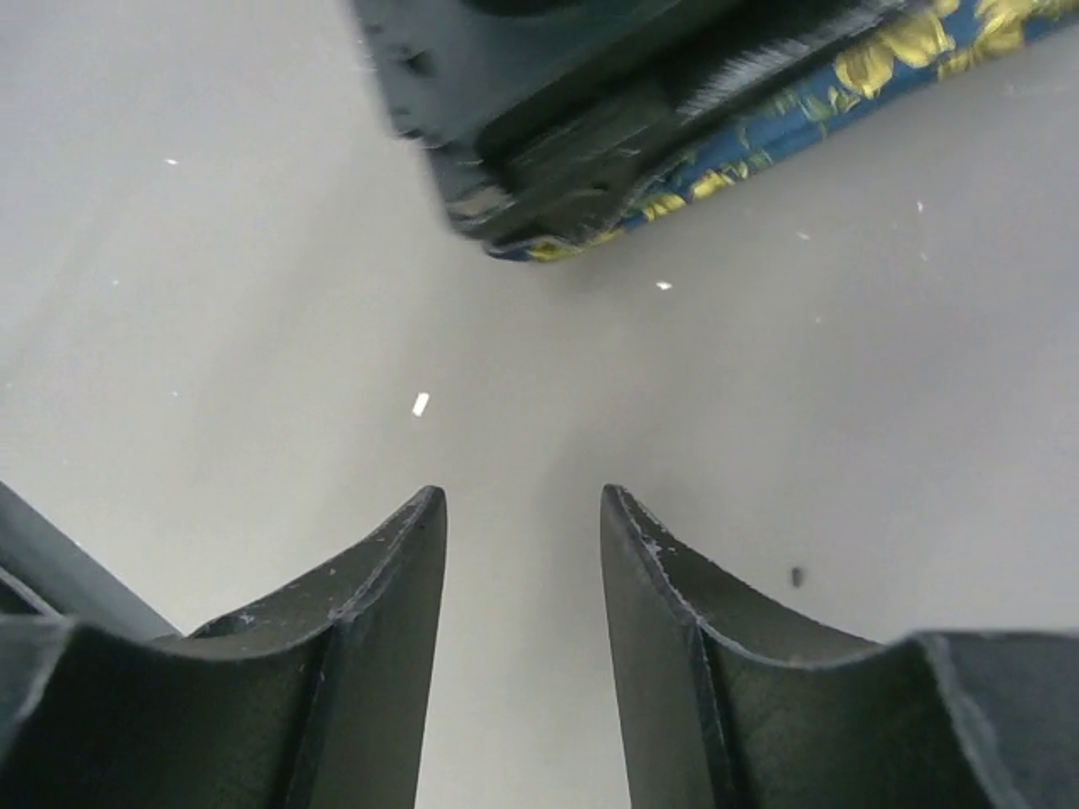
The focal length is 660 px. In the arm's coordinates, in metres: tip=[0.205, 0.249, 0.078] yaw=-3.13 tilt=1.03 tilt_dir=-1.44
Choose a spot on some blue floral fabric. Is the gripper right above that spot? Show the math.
Blue floral fabric: pixel (956, 34)
Spot straight below the gripper: (564, 501)
Error right in the picture ≈ 0.117 m
Error up in the picture ≈ 0.130 m
Picture right, in the arm's axes = (cos(yaw), sin(yaw)) = (cos(-3.13), sin(-3.13)) = (-1.000, -0.012)
Picture up, in the arm's axes = (-sin(yaw), cos(yaw)) = (0.012, -1.000)
Move = error right × picture right + error up × picture up = 0.117 × (-1.000, -0.012) + 0.130 × (0.012, -1.000) = (-0.115, -0.131) m
Goal = tip + move = (0.205, 0.249) + (-0.115, -0.131) = (0.090, 0.118) m
Length of the move = √((-0.115)² + (-0.131)²) = 0.174 m
Lined up (within 0.02 m)? 0.174 ≥ 0.02, so no
